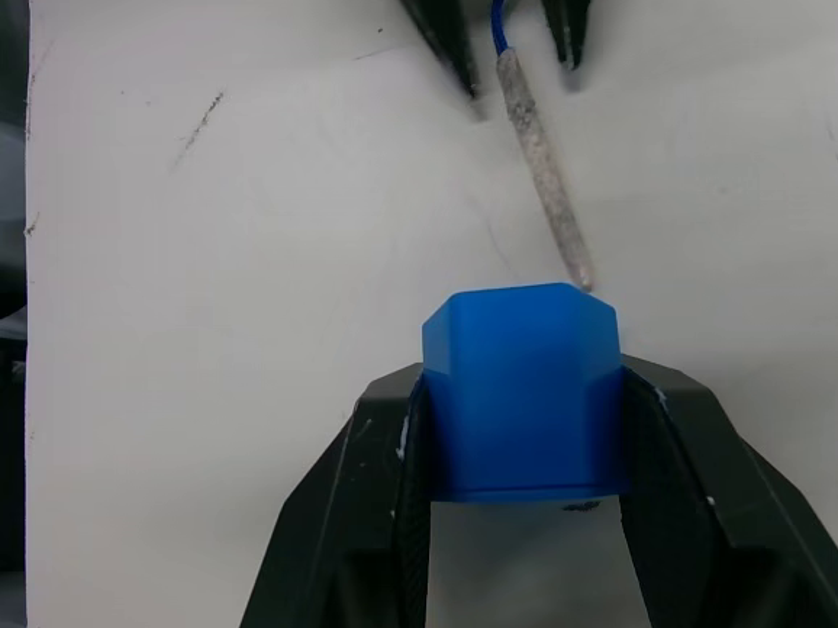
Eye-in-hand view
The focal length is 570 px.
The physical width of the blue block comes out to 2.8 cm.
